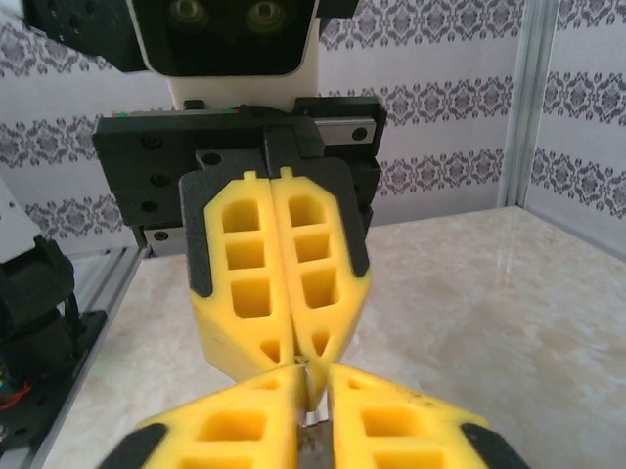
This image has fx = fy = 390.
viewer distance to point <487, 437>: 6.1 cm.
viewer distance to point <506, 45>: 68.1 cm.
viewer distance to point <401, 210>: 77.9 cm.
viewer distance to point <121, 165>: 12.3 cm.
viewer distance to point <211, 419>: 6.6 cm.
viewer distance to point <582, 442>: 30.3 cm.
